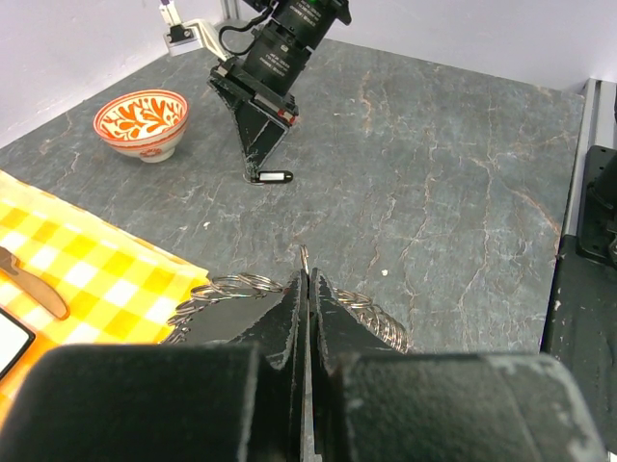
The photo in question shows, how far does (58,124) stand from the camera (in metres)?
0.560

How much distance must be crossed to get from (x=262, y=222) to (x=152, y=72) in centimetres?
42.5

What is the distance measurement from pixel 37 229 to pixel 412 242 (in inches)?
16.29

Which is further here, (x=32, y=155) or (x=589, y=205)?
(x=32, y=155)

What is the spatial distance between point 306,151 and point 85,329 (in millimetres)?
325

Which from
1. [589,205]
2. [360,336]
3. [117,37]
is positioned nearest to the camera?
[360,336]

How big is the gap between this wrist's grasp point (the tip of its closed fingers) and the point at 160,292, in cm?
25.9

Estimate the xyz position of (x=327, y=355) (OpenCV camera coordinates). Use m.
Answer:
(0.002, 0.023, 0.071)

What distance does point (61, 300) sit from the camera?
0.356 m

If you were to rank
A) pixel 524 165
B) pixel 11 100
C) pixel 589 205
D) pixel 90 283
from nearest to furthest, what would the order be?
pixel 90 283, pixel 589 205, pixel 524 165, pixel 11 100

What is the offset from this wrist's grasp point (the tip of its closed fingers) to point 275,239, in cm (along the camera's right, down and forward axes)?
(-4.0, -1.1, 26.1)

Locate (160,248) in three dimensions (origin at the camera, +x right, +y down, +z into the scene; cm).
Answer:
(-16.4, 1.8, 40.3)

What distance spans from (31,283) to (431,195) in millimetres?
438

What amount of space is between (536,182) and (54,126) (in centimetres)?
67.5

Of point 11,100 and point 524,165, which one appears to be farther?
point 11,100

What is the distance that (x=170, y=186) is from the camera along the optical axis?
46.7 cm

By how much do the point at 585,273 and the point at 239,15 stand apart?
0.836m

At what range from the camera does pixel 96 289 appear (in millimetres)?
367

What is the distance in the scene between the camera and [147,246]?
0.400 metres

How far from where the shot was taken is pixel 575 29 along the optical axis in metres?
0.588

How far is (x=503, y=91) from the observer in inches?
23.68

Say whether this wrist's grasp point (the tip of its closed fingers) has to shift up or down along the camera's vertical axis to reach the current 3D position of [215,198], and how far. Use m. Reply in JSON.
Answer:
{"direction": "up", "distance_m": 0.059}

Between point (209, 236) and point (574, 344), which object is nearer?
point (574, 344)

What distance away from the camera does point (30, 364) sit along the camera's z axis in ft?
1.035

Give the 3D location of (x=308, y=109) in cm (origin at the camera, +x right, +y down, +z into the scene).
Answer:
(-0.9, -18.8, 57.6)

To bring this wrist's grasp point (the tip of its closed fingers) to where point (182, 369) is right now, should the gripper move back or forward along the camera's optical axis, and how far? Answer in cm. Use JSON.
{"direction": "back", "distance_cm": 11.7}

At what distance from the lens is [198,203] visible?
0.447 metres
